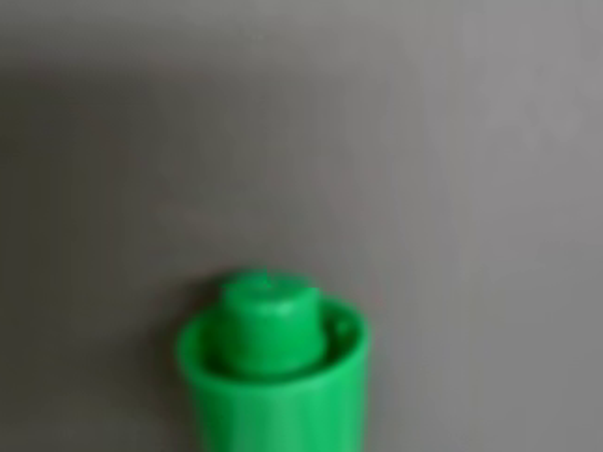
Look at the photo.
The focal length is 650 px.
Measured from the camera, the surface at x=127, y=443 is 79 millimetres away.
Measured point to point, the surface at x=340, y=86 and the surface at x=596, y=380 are 44 millimetres apart.
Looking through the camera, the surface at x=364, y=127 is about 64 millimetres away.
